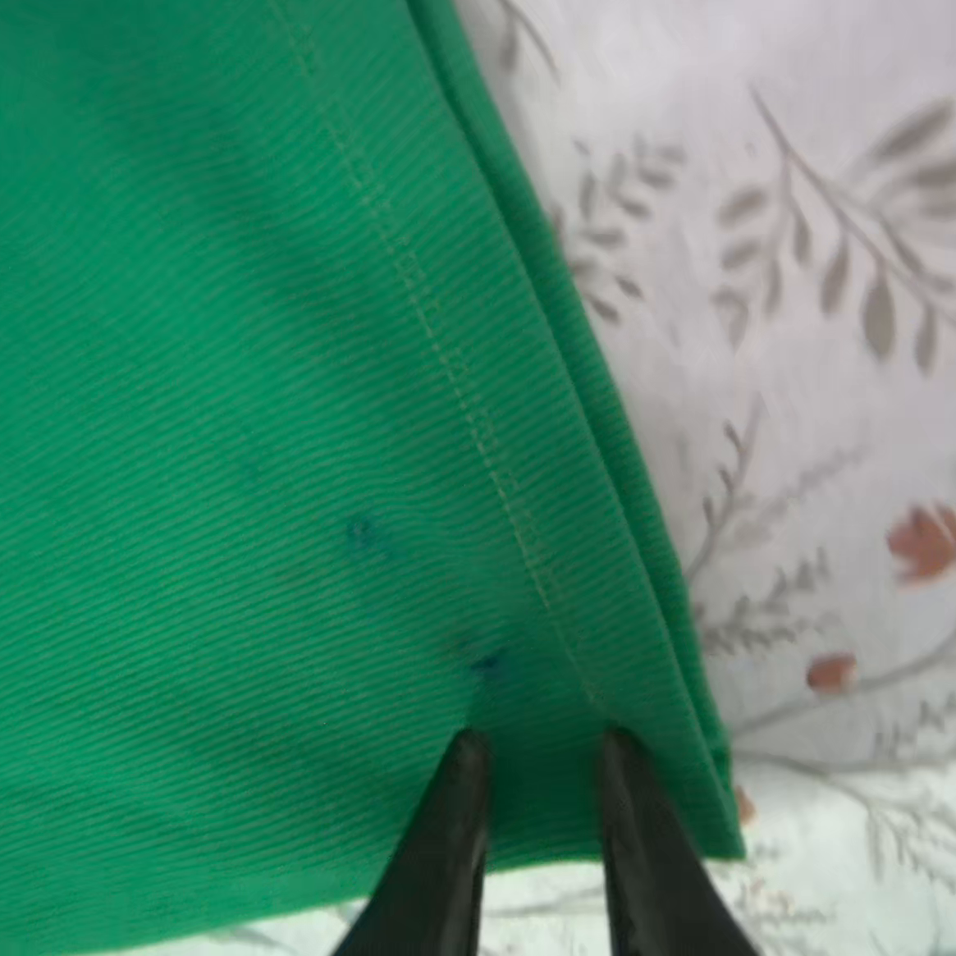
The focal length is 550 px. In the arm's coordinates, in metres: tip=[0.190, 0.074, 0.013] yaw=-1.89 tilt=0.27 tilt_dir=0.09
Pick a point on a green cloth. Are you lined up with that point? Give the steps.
Green cloth: pixel (208, 499)
Going straight down, the gripper lands at: (540, 764)
Error right in the picture: about -0.054 m
Error up in the picture: about 0.042 m
Picture right, in the arm's axes = (cos(yaw), sin(yaw)) = (cos(-1.89), sin(-1.89)) = (-0.314, -0.949)
Picture up, in the arm's axes = (-sin(yaw), cos(yaw)) = (0.949, -0.314)
Move = error right * picture right + error up * picture up = -0.054 * (-0.314, -0.949) + 0.042 * (0.949, -0.314) = (0.057, 0.038) m
New position = tip + move = (0.190, 0.074) + (0.057, 0.038) = (0.247, 0.112) m
Length of the move = sqrt(0.057^2 + 0.038^2) = 0.069 m
Lined up (within 0.02 m)? 0.069 >= 0.02, so no
